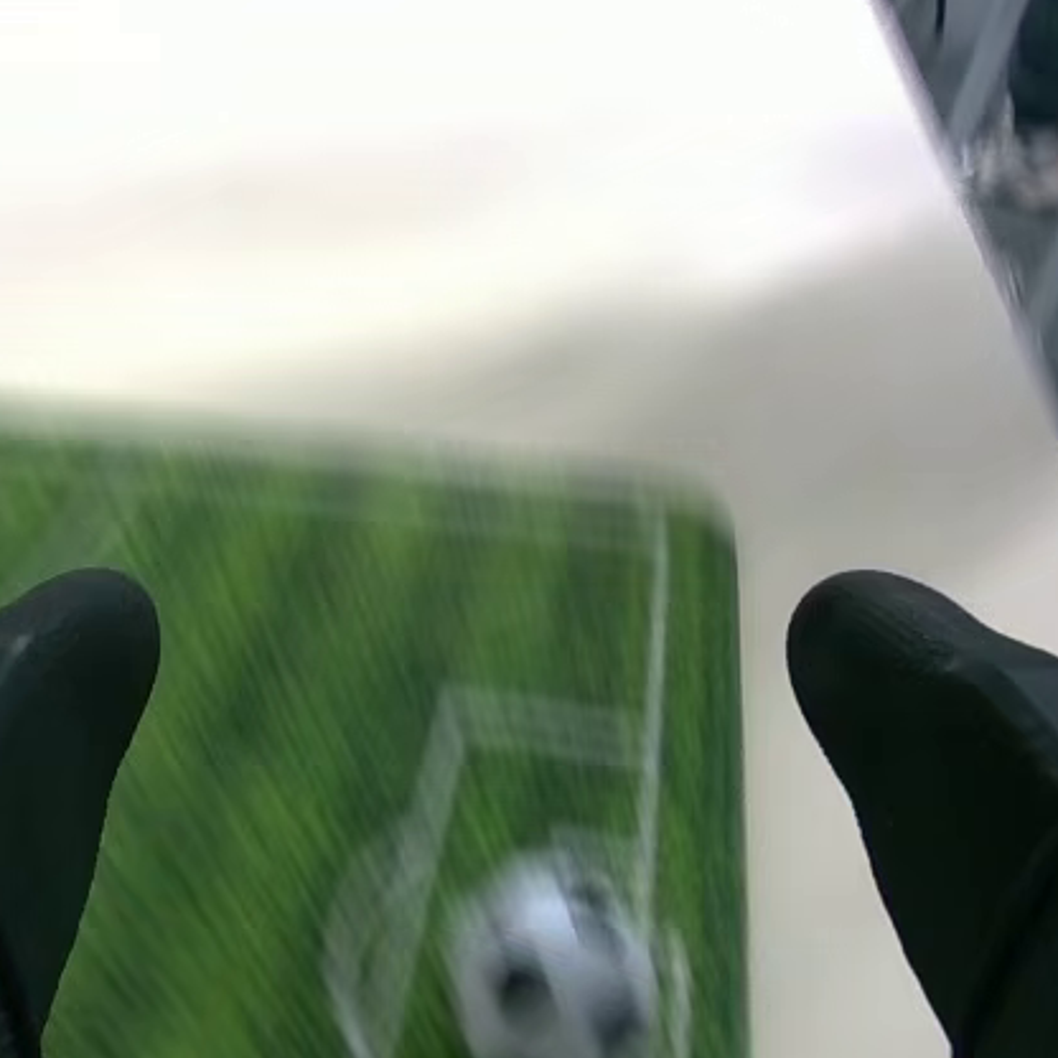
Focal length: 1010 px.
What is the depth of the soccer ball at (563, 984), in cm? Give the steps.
Actual size: about 2.5 cm
Opposite edges: (453, 984), (654, 984)
Size in pixels = 654 - 453 = 201 px
Depth = focal length * actual size / size in pixels = 1010 * 2.5 / 201 = 12.6 cm
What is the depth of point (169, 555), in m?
0.20
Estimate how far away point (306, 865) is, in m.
0.14
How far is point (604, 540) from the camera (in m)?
0.19
